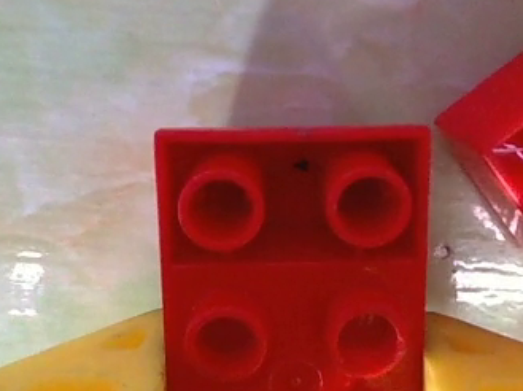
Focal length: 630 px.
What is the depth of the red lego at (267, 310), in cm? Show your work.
Real span ≈ 3.1 cm
Opposite edges: (164, 310), (423, 310)
Span in pixels = 423 - 164 = 259 px
Depth = focal length × real span / span in pixels = 630 × 3.1 / 259 = 7.5 cm
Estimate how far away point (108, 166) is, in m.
0.09
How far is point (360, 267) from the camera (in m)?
0.07
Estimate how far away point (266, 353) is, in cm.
7.2
